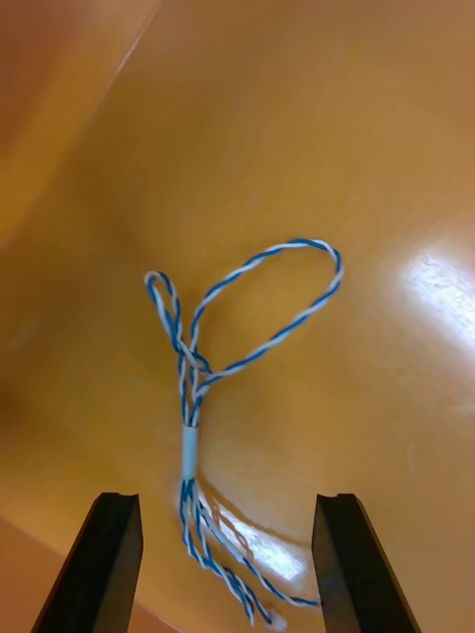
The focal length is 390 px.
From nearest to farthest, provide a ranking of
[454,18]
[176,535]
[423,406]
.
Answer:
[454,18]
[423,406]
[176,535]

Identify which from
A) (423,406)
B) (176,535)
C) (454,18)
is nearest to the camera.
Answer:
(454,18)

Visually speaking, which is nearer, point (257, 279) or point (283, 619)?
point (257, 279)

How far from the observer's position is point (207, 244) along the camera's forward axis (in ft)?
0.372

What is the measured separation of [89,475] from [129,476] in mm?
15

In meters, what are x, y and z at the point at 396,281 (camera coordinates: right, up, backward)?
(0.049, 0.010, -0.113)

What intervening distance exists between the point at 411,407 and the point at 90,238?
11.3 cm

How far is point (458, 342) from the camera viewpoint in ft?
0.386

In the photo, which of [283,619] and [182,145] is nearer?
[182,145]

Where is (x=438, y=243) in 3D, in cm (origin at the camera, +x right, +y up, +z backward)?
(5.9, 2.1, -11.0)

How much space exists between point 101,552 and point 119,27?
4.88 inches

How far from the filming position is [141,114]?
0.105m

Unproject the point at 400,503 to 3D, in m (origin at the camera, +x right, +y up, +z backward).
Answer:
(0.060, -0.066, -0.136)

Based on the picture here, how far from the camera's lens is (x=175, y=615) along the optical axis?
0.520ft

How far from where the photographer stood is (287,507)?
139 millimetres

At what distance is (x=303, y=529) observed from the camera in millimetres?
141

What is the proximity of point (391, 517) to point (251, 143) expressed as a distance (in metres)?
0.133

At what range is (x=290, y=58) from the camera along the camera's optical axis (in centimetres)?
9.9

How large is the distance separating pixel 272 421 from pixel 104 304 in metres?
0.066

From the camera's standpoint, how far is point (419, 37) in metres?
0.096

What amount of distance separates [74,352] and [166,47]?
9.2 cm

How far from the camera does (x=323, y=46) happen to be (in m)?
0.098

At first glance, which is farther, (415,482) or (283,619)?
(283,619)
